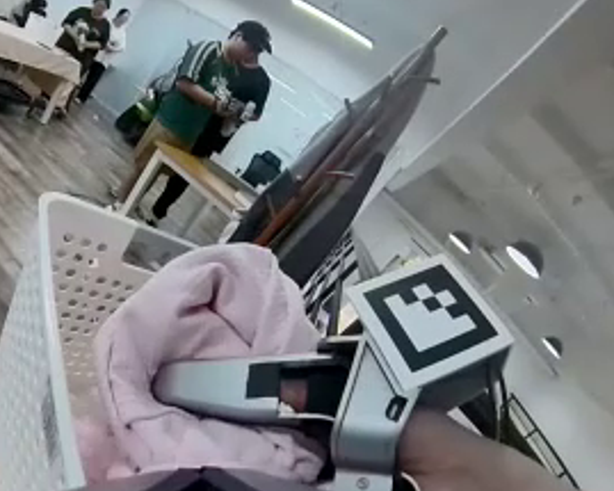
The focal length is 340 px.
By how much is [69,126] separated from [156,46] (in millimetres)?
2354

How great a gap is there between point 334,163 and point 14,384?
103.4 centimetres

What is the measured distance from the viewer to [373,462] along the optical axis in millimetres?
142

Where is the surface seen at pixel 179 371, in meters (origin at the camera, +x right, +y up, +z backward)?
(-0.068, -0.069, -0.170)

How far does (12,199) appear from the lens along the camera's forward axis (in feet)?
5.031

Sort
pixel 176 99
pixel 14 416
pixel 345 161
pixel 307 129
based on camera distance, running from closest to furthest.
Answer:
pixel 14 416
pixel 345 161
pixel 176 99
pixel 307 129

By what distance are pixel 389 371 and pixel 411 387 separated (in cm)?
1.2

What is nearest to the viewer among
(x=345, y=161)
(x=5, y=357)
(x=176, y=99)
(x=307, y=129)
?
(x=5, y=357)

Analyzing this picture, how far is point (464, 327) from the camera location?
167 mm

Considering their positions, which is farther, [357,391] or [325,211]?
[325,211]

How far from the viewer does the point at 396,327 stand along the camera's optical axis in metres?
0.168

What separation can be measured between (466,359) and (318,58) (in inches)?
208.19

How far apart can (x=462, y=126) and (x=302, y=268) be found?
2161 mm

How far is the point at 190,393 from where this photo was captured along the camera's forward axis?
162mm

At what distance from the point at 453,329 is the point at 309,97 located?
16.767ft

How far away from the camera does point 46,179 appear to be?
1984 mm

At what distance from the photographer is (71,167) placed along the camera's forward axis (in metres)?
2.419

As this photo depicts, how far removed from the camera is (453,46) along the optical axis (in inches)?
162.63

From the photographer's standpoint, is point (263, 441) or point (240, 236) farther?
point (240, 236)

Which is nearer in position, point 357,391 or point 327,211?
point 357,391

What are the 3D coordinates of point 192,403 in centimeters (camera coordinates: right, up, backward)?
(-5.6, -8.2, -16.0)

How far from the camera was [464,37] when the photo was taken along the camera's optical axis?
4001 mm

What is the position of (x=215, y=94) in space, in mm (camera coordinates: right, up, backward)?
(-504, 922, -1992)
